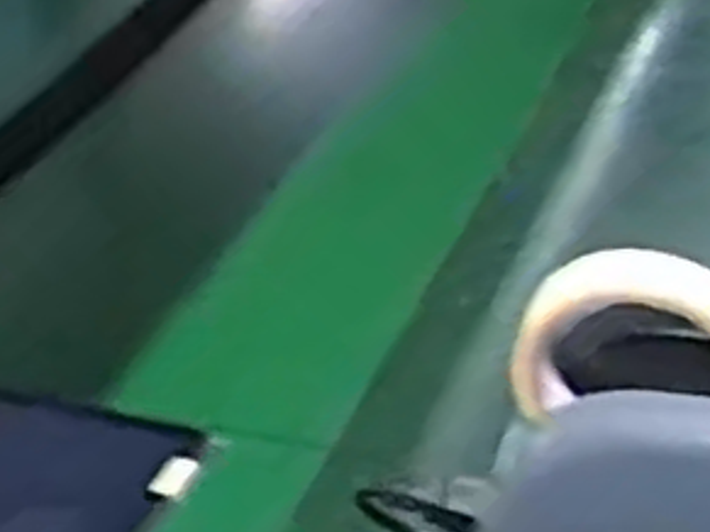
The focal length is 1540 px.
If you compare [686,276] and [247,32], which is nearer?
[686,276]

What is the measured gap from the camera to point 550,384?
1.939 feet

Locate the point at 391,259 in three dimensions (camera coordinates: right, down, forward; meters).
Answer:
(0.032, -0.005, 1.326)

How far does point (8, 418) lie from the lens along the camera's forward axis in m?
0.774

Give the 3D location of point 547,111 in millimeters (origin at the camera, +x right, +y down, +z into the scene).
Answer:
(125, -100, 990)

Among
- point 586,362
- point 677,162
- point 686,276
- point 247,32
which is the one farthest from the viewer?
point 247,32

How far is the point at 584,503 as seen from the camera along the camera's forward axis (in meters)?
0.556

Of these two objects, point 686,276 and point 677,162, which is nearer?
point 686,276

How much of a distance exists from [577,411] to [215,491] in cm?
23.6

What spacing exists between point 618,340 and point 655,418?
0.201ft

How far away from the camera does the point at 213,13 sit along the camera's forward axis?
5.324 feet

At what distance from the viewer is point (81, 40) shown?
1.695 metres

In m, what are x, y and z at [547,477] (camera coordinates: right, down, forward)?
(0.070, 0.077, 0.560)

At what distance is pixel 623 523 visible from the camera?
55.4cm

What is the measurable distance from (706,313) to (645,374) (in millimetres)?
58

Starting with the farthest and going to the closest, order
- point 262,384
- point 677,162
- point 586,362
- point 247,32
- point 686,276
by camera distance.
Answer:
point 247,32 → point 262,384 → point 677,162 → point 586,362 → point 686,276

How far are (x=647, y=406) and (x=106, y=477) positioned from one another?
291 millimetres

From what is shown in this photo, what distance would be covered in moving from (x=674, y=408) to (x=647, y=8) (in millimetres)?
667

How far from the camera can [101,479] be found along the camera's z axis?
2.380ft

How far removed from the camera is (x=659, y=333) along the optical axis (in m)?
0.583

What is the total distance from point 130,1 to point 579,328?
1.111 metres

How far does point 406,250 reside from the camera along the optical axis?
1.317 metres
